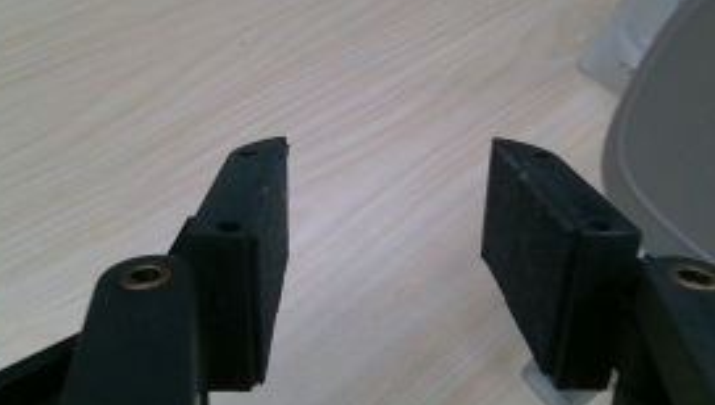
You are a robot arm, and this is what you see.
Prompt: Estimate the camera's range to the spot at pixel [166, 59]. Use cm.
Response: Approximately 33.0 cm.

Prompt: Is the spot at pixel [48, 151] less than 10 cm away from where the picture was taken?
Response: No

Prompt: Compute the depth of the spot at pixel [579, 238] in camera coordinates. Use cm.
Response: About 7.9 cm.

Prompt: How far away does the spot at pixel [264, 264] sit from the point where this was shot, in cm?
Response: Estimated at 8.6 cm.

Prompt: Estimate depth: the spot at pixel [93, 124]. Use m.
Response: Maybe 0.294 m.

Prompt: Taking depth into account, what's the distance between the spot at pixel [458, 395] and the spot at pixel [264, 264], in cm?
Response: Roughly 16.5 cm in a straight line.

